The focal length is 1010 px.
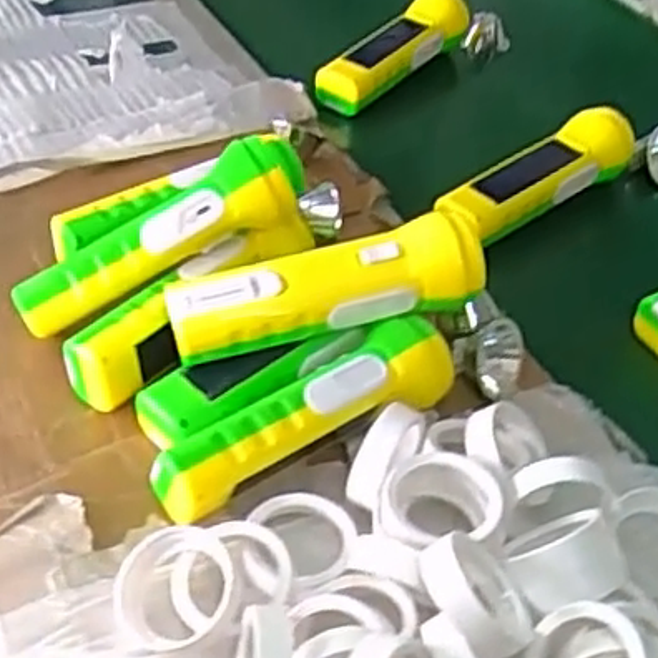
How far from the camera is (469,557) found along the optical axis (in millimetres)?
425

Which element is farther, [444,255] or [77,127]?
[77,127]

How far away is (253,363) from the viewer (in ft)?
1.664

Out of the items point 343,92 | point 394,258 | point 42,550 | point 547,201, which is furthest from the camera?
point 343,92

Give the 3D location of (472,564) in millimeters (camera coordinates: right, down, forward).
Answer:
(60, 99, 424)

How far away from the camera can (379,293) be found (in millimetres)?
497

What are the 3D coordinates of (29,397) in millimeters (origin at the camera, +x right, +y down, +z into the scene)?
(-159, 37, 527)

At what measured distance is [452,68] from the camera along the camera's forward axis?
794 mm

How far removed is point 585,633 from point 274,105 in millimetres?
435

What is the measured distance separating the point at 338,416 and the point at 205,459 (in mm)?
68

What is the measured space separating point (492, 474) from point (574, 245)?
0.831 feet

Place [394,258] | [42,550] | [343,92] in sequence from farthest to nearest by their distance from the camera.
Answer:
1. [343,92]
2. [394,258]
3. [42,550]

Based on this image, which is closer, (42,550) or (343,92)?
(42,550)

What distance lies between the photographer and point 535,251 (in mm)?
651

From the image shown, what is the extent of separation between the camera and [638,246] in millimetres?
680

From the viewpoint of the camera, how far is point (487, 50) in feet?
2.605

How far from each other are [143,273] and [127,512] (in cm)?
12.9

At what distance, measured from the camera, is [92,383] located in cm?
50.7

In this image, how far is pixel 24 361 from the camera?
553mm

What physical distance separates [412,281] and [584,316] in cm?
18.5

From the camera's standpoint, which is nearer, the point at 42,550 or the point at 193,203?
the point at 42,550

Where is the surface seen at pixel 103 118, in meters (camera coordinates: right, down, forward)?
(-0.152, -0.142, 0.679)

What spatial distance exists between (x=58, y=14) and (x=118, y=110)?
14.9 cm
